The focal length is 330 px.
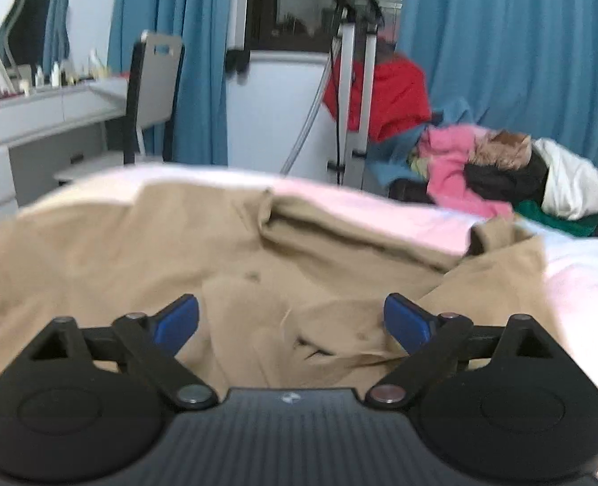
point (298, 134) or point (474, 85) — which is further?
point (298, 134)

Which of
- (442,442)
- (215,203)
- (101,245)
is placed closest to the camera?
(442,442)

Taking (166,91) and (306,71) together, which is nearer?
(166,91)

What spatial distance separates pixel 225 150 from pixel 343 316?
58.15 inches

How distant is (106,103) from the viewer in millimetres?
1067

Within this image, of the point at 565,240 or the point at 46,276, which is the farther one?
the point at 565,240

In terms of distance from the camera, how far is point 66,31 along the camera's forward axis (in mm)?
963

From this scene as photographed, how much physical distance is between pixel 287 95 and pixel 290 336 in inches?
54.17

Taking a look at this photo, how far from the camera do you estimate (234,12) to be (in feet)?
4.05

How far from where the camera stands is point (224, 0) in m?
1.12

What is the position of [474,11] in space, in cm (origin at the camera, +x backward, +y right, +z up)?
(-91.7, 70.1, 88.3)

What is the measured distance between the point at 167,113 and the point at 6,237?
3.772 feet

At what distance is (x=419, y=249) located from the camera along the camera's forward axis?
0.826 ft

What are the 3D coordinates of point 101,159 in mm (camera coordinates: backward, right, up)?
(-1235, -867, 354)

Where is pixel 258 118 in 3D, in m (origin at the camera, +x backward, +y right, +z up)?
(-1.434, -0.182, 0.567)

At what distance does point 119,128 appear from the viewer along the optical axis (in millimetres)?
1439

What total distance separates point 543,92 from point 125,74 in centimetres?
193.5

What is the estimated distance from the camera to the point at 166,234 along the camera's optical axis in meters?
0.23

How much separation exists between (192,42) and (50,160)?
0.85 m

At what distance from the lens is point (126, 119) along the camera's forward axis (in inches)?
36.30

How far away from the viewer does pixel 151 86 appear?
95.5cm

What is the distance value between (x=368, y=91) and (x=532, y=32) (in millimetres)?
843

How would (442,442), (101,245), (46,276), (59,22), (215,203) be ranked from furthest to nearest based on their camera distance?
(59,22) → (215,203) → (101,245) → (46,276) → (442,442)
